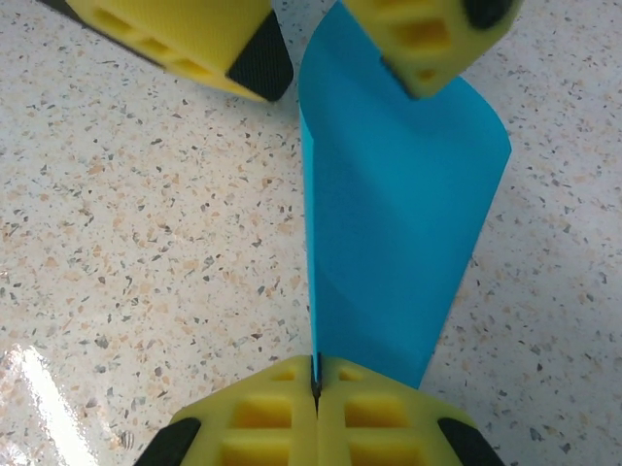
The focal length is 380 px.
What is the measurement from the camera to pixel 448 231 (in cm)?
14.2

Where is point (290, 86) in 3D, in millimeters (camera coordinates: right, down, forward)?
(-10, -66, 166)

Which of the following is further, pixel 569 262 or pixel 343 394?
pixel 569 262

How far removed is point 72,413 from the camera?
11.2cm

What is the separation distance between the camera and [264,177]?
0.147m

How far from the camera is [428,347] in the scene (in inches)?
5.02

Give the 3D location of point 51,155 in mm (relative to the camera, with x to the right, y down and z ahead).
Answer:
(-100, -31, 144)

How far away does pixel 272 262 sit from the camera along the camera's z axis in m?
0.135

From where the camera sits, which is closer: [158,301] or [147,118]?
[158,301]

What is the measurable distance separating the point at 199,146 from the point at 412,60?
10.0 cm

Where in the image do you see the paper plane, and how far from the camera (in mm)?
(389, 222), 136 mm

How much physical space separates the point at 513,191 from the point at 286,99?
0.102 meters

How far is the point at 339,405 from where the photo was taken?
0.066 meters

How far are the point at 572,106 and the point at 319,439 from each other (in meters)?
0.191

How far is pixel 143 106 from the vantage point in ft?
0.511

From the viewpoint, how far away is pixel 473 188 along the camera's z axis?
0.149 m

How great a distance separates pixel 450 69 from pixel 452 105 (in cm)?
8.7

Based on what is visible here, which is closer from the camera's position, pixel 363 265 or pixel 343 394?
pixel 343 394
